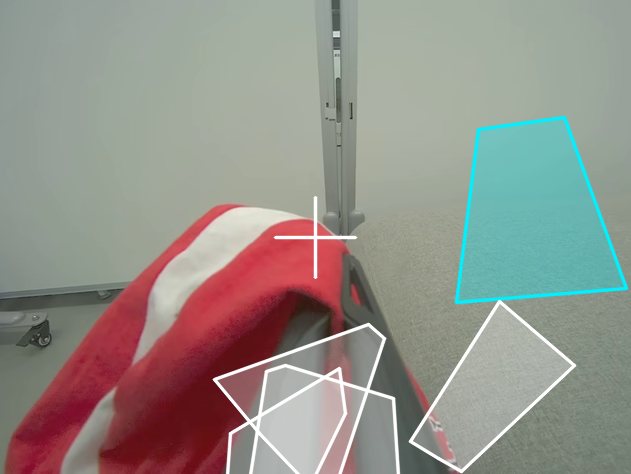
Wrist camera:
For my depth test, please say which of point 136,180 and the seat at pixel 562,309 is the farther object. point 136,180
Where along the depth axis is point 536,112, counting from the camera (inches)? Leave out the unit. 29.3
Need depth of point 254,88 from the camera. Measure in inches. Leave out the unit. 27.5
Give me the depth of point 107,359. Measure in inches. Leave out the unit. 5.0
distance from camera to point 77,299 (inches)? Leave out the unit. 38.2
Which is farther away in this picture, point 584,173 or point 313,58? point 584,173
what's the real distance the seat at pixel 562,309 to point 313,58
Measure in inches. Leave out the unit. 25.0
